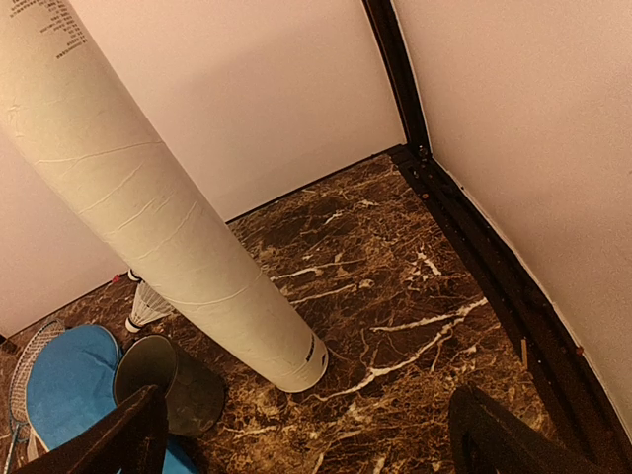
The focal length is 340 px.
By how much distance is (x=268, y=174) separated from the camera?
0.540 m

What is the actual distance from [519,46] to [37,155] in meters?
0.311

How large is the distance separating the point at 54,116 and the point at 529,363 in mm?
360

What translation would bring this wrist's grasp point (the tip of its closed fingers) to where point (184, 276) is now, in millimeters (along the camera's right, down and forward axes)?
(-71, -30, 91)

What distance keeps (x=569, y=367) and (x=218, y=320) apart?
0.979ft

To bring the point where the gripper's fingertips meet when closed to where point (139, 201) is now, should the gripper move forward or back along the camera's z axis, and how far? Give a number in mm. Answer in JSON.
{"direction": "forward", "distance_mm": 57}

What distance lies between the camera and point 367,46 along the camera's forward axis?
1.409 feet

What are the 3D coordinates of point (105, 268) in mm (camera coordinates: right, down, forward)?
(-409, 61, 602)

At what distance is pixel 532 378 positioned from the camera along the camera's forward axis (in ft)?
0.730

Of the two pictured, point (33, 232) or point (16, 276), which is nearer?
point (33, 232)

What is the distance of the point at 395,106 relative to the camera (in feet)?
1.634

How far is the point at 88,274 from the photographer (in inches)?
23.81

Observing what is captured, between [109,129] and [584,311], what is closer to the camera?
[109,129]

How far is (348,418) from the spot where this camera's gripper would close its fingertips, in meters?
0.209

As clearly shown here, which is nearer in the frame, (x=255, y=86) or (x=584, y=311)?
(x=584, y=311)

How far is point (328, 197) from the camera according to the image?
49.1 centimetres

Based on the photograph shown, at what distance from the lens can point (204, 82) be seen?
1.401ft

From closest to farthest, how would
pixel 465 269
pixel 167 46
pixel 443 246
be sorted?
pixel 465 269 < pixel 443 246 < pixel 167 46

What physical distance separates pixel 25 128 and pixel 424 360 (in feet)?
1.068

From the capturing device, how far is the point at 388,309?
32.9 cm

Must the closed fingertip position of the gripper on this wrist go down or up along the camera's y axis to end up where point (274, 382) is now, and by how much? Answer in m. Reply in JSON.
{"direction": "down", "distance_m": 0.082}

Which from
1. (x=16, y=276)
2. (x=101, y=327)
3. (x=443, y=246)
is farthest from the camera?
(x=16, y=276)

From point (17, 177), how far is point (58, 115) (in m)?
0.527

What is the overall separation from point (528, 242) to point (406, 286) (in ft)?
0.478

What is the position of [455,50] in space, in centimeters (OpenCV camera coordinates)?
(15.4, -19.4, 29.1)

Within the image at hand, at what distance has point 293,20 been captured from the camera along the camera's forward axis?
0.391 m

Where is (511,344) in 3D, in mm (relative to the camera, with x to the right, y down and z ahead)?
(180, 94, 251)
